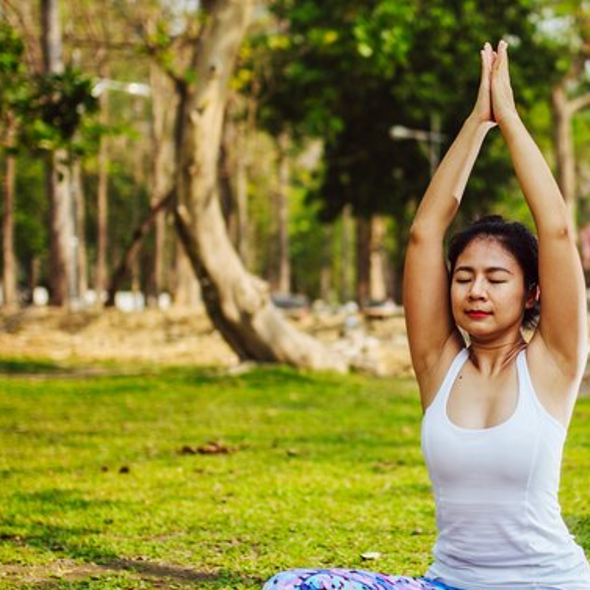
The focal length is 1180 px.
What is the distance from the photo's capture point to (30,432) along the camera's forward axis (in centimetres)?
977

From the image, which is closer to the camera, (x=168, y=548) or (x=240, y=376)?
(x=168, y=548)

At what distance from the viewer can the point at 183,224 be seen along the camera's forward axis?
1298cm

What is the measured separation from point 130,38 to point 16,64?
502 inches

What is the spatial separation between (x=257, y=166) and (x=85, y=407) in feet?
95.5

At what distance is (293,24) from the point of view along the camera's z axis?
2768 cm

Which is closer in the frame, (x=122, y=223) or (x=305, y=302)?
(x=305, y=302)

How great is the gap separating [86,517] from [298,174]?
36130 millimetres

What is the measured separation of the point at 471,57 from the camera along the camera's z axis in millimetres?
30167

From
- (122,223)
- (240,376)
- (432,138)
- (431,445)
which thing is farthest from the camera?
(122,223)

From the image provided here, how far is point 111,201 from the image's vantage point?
56.8 metres

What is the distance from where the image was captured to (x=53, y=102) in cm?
1399

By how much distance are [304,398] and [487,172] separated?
21.4 m

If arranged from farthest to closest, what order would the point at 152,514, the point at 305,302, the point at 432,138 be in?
the point at 305,302 > the point at 432,138 > the point at 152,514

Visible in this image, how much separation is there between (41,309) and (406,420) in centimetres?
1283

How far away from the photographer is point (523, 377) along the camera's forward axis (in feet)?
11.8

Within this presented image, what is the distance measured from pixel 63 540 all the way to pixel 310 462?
271cm

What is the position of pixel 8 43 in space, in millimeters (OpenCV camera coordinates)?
(-3341, -2943, 14016)

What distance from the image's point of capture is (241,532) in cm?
587

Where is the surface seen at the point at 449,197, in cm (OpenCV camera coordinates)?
(51, -32, 389)

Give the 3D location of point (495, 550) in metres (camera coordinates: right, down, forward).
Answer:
(0.62, 0.79, 3.59)

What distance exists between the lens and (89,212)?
57671 mm
